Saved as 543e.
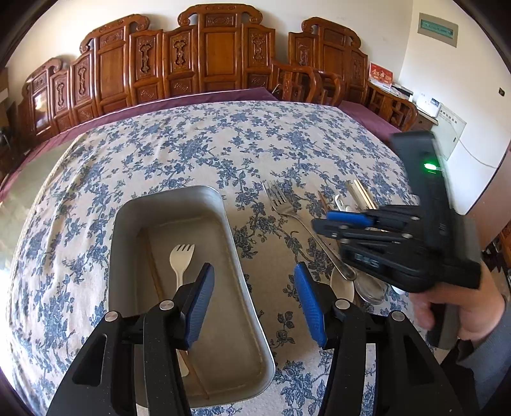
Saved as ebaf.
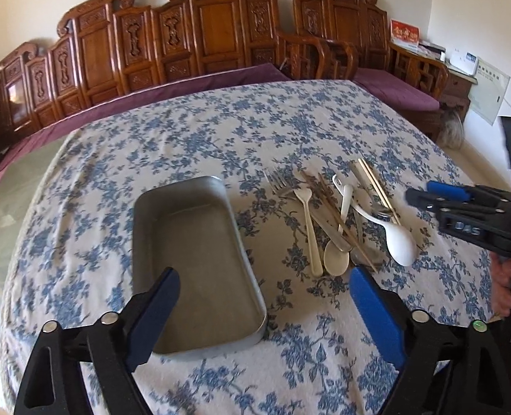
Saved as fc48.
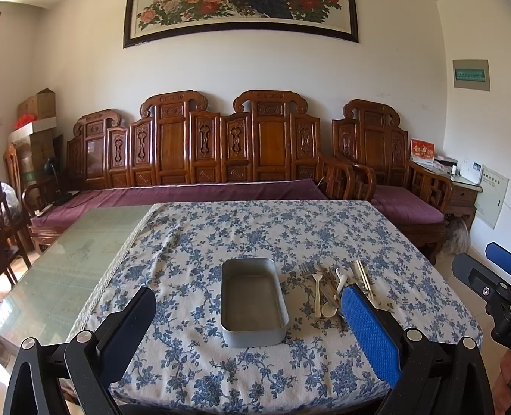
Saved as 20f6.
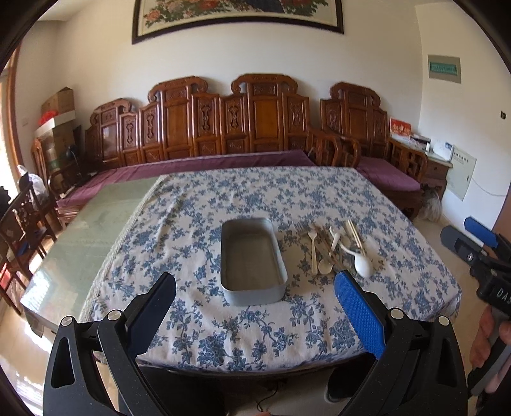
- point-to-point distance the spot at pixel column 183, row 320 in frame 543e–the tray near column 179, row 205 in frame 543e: 18 cm.
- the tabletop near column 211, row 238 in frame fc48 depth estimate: 72 cm.
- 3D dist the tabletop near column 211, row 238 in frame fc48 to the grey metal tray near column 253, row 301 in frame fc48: 30 cm.
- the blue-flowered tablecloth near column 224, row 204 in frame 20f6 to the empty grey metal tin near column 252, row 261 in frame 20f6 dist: 26 cm.
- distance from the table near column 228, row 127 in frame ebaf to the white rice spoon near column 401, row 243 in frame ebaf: 41 cm.
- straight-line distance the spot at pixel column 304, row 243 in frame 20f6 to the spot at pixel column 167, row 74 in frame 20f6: 167 cm.
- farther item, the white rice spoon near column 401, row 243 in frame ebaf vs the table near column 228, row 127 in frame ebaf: The table.
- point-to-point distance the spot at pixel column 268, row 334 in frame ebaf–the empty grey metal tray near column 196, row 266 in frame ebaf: 12 cm.
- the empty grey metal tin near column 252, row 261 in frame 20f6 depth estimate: 45 cm.
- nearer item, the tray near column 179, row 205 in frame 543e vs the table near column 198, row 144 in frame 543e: The tray.
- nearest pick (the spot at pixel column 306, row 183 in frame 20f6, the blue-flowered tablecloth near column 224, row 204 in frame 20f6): The blue-flowered tablecloth near column 224, row 204 in frame 20f6.
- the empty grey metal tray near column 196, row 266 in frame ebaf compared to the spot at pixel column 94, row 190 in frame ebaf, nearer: The empty grey metal tray near column 196, row 266 in frame ebaf.
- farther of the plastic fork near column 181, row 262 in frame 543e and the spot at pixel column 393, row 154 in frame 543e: The spot at pixel column 393, row 154 in frame 543e.
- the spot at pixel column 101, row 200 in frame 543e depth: 26 cm.
